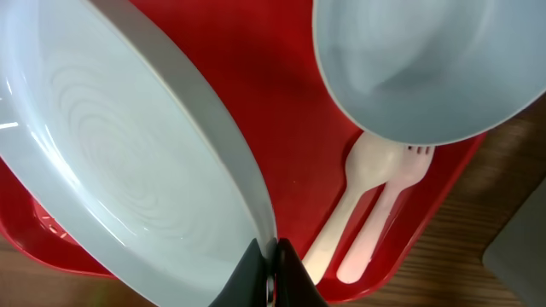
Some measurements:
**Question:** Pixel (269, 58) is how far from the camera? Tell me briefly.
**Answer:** Approximately 161 mm.

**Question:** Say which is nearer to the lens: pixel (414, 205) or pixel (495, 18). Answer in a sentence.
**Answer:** Pixel (495, 18) is closer.

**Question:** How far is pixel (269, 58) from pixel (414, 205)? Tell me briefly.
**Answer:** Approximately 154 mm.

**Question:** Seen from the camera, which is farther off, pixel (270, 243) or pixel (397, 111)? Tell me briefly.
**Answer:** Pixel (397, 111).

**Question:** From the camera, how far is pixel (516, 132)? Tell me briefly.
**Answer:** About 195 mm.

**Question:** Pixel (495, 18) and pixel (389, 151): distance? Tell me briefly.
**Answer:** ~91 mm

